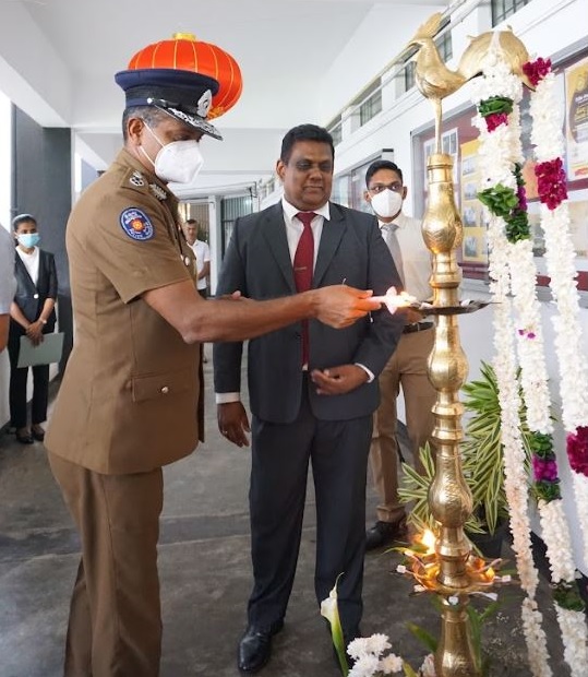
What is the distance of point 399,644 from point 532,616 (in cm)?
75

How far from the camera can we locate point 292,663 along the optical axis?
78.2 inches

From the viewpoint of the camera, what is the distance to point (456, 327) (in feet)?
3.57

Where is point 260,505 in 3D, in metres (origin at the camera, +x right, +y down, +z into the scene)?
(-0.11, 0.54, 1.98)

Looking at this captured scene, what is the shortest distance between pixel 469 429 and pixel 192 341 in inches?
65.5

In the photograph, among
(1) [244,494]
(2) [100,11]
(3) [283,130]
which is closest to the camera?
(1) [244,494]

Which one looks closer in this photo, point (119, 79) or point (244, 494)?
point (119, 79)

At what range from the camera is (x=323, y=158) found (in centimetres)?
189

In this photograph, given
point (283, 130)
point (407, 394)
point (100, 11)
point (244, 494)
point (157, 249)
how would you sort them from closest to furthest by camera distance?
point (157, 249) < point (407, 394) < point (244, 494) < point (100, 11) < point (283, 130)

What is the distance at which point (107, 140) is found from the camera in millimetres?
8781

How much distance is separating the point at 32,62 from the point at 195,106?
14.4 ft

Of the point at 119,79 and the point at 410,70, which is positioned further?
the point at 410,70

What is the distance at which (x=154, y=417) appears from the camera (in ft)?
4.80

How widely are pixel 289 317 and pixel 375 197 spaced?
1.62m

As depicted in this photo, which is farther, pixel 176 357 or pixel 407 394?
pixel 407 394

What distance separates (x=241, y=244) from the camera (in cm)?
194

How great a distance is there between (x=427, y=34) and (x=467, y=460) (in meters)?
1.92

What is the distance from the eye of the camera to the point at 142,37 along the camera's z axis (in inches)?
213

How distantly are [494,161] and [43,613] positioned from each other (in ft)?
7.33

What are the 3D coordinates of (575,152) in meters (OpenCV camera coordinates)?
(1.03, -0.68, 2.26)

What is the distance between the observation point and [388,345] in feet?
6.16

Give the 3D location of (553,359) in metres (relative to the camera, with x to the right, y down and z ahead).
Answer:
(1.03, 0.08, 2.45)

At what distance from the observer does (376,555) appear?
2736mm
